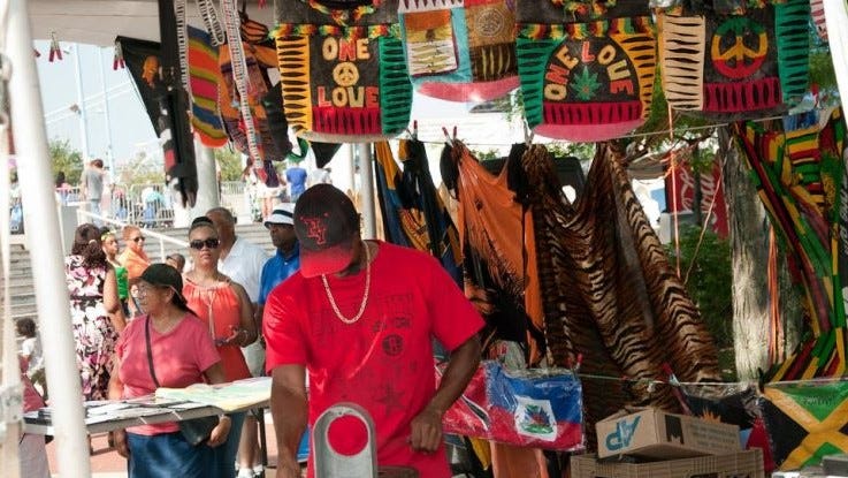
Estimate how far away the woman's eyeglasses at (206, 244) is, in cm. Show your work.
Opposite edges: (189, 245), (219, 243)
Physical size ≈ 17.2 cm
Apparent size = sqrt((219 - 189)^2 + (245 - 243)^2) = 30 px
Focal length ≈ 1440 px
Depth = focal length * physical size / apparent size = 1440 * 17.2 / 30 = 825.6 cm
